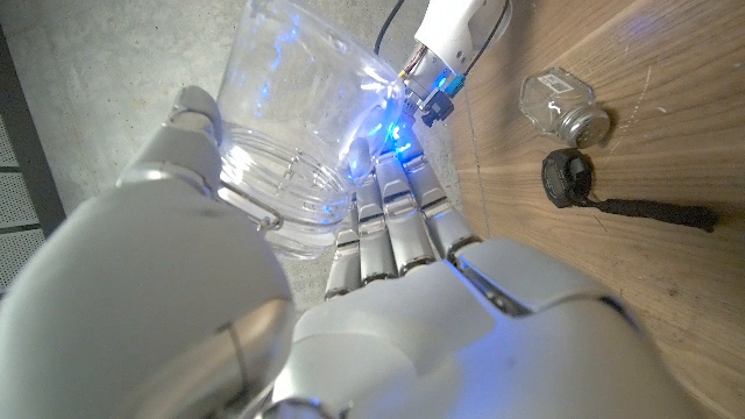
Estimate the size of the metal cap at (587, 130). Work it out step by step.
Actual size ≈ 3.7 cm
Edge pixels: (569, 111), (598, 141)
Size in the image = √((598 − 569)² + (141 − 111)²) = 42 px
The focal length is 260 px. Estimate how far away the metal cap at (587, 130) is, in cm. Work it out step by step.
Distance from the camera = focal length × actual size ÷ size in the image = 260 × 3.7 ÷ 42 = 22.9 cm
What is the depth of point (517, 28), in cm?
36.0
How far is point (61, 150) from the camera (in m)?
0.964
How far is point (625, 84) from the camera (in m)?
0.216
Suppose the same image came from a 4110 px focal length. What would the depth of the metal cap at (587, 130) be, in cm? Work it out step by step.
Distance from the camera = focal length × actual size ÷ size in the image = 4110 × 3.7 ÷ 42 = 362.1 cm
